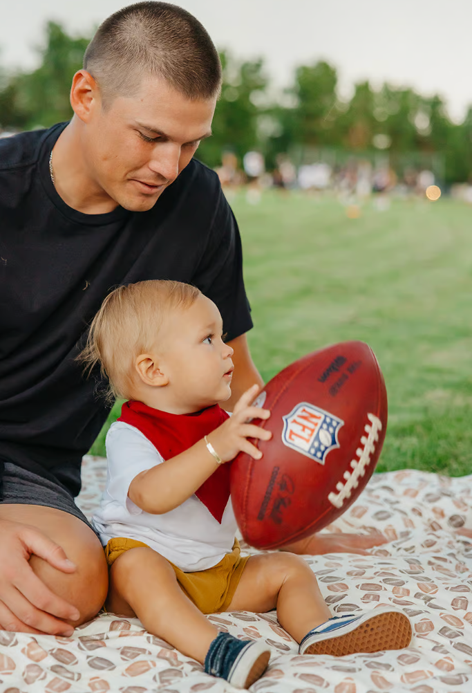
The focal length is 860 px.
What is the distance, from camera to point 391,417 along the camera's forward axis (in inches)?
201

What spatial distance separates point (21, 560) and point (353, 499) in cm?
84

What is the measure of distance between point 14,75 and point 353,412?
2187 inches

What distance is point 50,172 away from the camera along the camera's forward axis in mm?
2539

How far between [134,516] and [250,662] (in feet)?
1.81

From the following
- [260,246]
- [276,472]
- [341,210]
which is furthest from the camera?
[341,210]

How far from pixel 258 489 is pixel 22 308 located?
91 centimetres

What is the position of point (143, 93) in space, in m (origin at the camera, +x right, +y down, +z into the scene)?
(-0.25, -0.69, 2.32)

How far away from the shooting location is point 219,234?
283 cm

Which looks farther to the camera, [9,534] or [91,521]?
[91,521]

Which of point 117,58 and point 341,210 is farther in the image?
point 341,210

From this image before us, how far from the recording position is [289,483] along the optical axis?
2.07m

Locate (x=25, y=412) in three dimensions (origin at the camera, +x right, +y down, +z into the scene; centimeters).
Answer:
(-64, 20, 261)

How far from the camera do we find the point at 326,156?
48.9m

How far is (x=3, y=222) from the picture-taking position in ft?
8.08

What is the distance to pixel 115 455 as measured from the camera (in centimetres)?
232

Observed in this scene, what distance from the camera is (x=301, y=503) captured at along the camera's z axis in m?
2.09

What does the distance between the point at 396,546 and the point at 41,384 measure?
1.36 m

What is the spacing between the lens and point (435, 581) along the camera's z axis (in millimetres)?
2585

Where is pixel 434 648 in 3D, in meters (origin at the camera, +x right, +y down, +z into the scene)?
(0.49, 0.75, 2.15)

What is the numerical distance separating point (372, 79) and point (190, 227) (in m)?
69.3

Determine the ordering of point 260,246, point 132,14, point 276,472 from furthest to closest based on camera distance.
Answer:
point 260,246 > point 132,14 > point 276,472
